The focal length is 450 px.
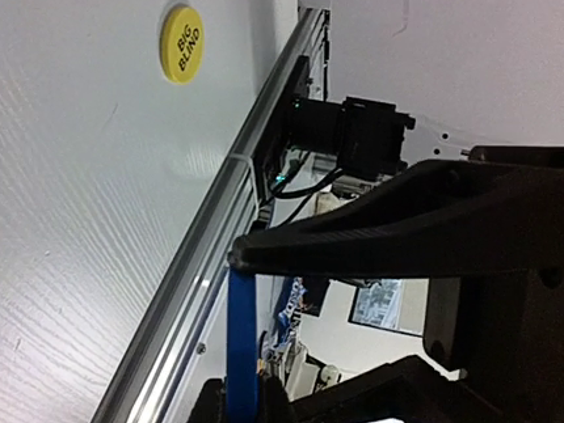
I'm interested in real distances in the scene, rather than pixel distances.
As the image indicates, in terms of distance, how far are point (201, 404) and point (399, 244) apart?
0.051 metres

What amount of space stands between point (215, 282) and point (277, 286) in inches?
13.25

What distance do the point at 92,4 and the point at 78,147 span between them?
2.68 inches

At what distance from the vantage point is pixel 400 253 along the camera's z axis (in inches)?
3.56

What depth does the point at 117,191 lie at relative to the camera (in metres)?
0.237

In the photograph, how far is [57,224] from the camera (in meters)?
0.191

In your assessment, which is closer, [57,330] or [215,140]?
[57,330]

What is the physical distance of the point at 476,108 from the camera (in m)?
0.646

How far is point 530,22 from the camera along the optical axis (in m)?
0.508

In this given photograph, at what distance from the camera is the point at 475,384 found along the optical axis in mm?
135

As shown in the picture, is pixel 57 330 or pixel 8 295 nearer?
pixel 8 295

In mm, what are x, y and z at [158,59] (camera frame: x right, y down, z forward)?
(-73, -89, 245)

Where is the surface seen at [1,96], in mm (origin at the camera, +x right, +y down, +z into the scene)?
(-104, -41, 140)

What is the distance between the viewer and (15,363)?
6.91 inches

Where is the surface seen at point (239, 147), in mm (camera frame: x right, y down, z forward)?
(-41, -62, 429)

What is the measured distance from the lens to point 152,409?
32.3cm

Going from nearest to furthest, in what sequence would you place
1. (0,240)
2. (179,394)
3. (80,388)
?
(0,240) → (80,388) → (179,394)

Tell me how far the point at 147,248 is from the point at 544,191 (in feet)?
0.829

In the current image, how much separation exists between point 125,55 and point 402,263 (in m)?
0.185

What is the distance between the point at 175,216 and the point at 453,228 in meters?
0.259

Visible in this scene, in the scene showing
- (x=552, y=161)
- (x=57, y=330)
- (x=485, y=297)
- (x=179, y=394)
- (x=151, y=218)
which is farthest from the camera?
(x=179, y=394)

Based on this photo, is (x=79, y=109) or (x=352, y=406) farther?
(x=79, y=109)

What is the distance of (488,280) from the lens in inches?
5.15
